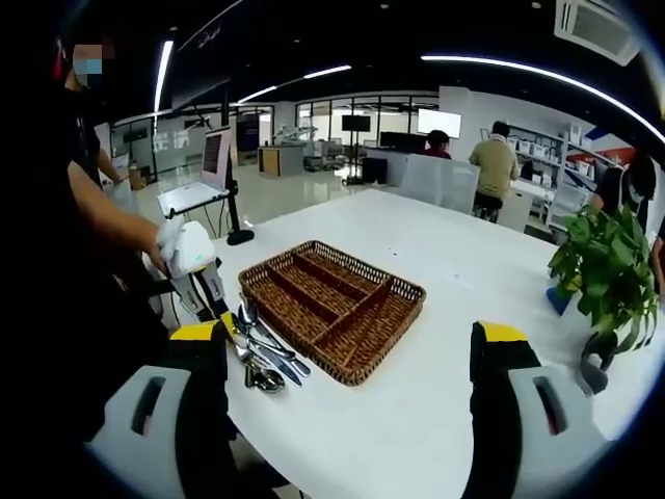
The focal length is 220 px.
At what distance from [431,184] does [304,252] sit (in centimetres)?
91.5

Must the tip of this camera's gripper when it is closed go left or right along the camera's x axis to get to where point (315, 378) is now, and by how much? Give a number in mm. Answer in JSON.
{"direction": "left", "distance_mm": 58}

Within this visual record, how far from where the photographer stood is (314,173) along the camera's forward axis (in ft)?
17.77

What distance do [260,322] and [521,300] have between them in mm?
700

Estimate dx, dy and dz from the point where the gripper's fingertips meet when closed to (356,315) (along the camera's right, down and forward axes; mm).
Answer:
(15, 111, 287)

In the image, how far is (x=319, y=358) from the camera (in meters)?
0.31

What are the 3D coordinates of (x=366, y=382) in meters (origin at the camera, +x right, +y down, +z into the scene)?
(0.037, 0.246, 0.297)

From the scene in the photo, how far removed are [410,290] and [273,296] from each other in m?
0.32

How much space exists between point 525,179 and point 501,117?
4.766 feet

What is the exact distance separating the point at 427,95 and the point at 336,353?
6023 mm

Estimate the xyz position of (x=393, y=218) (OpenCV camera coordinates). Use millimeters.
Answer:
(216, -56, 945)

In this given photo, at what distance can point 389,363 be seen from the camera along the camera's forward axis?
0.33 m

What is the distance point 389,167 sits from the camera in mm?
4315

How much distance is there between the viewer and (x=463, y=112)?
3953 mm

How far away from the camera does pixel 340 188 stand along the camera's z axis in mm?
4220

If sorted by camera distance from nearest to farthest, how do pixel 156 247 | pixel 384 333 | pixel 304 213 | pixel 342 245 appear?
pixel 156 247
pixel 384 333
pixel 342 245
pixel 304 213

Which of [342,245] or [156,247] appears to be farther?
[342,245]

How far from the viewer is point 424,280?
1.908 ft

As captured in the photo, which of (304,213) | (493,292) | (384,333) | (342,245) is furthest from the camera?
(304,213)

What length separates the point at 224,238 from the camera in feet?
2.38

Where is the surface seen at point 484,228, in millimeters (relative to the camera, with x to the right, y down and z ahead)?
(674, -16, 899)

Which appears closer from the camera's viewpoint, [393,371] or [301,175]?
[393,371]

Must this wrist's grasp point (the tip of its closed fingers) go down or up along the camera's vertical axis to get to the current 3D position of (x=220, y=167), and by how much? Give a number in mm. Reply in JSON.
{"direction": "up", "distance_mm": 295}

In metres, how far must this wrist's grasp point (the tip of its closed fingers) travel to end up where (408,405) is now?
0.26

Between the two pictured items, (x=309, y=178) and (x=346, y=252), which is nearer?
(x=346, y=252)

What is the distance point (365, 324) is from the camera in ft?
1.36

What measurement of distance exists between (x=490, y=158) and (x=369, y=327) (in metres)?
2.26
